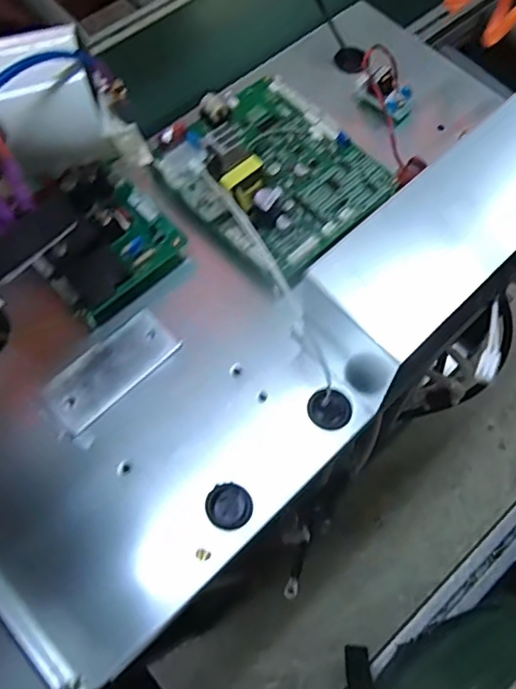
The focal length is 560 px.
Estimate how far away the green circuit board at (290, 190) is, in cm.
40.8
